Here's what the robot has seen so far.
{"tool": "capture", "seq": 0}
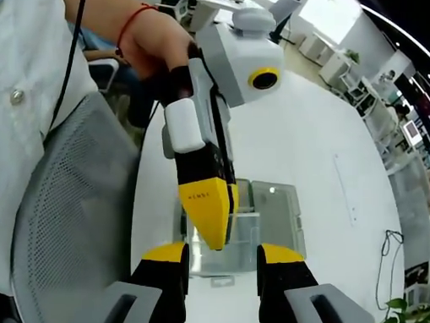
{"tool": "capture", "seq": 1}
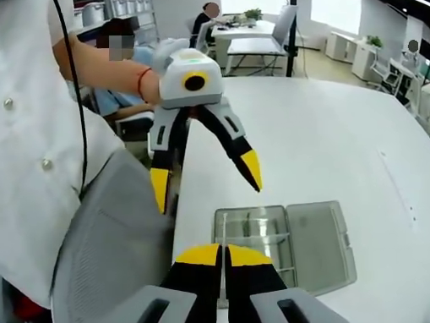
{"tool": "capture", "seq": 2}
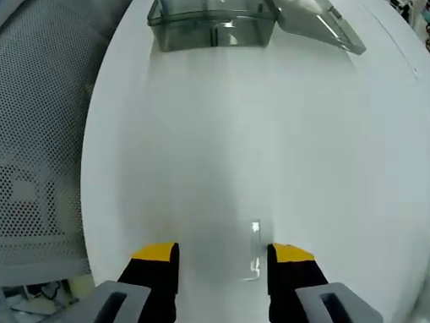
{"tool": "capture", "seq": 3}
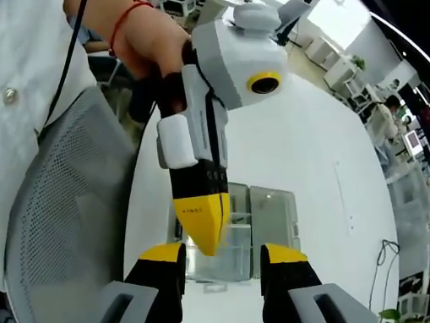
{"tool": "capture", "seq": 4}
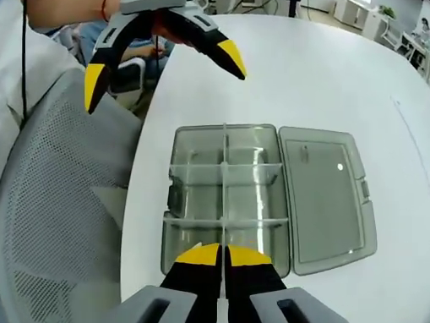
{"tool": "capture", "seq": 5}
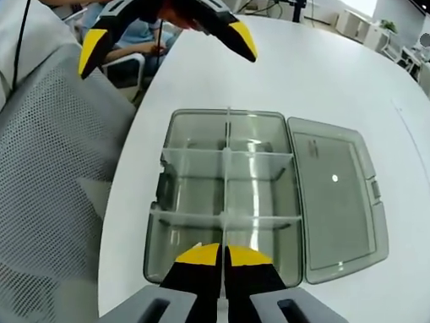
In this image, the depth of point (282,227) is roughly fifteen centimetres.
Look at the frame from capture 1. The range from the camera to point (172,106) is twenty-one centimetres.
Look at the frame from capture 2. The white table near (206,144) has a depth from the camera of thirteen centimetres.
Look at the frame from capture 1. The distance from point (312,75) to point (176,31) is two hundred seventy-nine centimetres.
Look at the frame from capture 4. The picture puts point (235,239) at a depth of eighteen centimetres.
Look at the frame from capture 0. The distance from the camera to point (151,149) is thirty-three centimetres.
